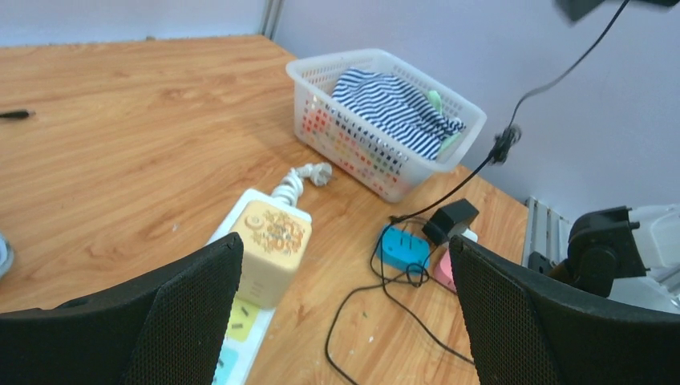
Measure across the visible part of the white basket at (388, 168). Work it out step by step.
Actual span ≈ 26.3 cm
Edges: (292, 61), (453, 168)
Span in the image = sqrt((453 - 292)^2 + (168 - 61)^2) = 193 px
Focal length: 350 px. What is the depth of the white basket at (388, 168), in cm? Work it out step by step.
Distance = focal length * actual span / span in the image = 350 * 26.3 / 193 = 47.7 cm
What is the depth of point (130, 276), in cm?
28.6
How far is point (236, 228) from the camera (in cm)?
25.0
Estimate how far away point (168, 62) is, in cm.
56.0
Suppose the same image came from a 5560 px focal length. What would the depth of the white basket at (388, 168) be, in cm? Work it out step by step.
Distance = focal length * actual span / span in the image = 5560 * 26.3 / 193 = 757.7 cm
